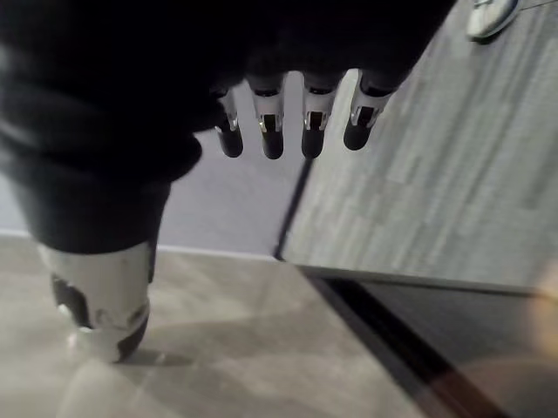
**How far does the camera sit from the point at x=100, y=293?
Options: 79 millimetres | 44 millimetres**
79 millimetres

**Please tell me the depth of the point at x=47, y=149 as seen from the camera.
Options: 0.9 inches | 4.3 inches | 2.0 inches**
2.0 inches

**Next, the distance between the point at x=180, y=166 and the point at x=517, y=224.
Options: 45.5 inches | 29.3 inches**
29.3 inches

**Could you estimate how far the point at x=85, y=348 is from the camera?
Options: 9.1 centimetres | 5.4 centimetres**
9.1 centimetres

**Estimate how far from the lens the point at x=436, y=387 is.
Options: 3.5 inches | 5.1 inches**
5.1 inches

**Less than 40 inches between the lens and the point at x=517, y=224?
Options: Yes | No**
Yes

